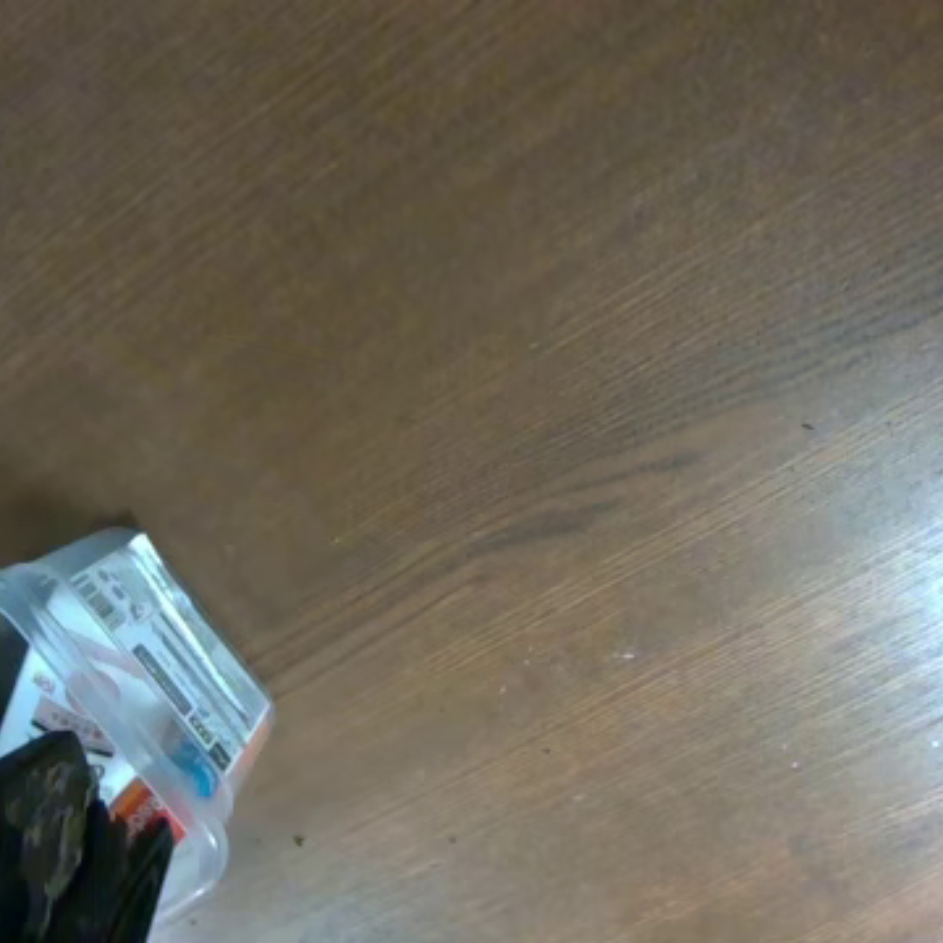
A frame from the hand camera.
How far forward is the container located at <79, 624>, measured from the fingertips along where the gripper points in centimetres? -> 16.7
Is the container located at <79, 624> sitting left or right of the fingertips? -> left
